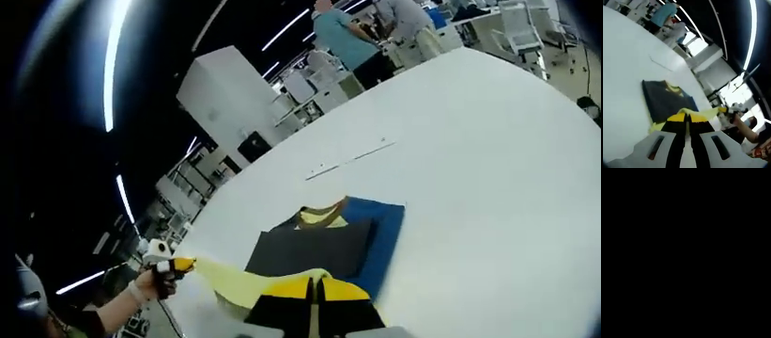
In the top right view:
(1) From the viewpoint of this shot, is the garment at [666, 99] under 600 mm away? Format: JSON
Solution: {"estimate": true}
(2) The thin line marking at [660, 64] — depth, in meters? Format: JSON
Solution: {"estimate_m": 0.428}
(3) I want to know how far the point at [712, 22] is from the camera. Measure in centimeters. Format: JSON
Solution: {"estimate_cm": 256.4}
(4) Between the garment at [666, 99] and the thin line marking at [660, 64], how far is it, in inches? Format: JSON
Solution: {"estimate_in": 9.9}
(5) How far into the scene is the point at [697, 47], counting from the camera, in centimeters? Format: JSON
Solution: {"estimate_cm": 489.9}
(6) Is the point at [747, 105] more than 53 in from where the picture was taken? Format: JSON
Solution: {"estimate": true}
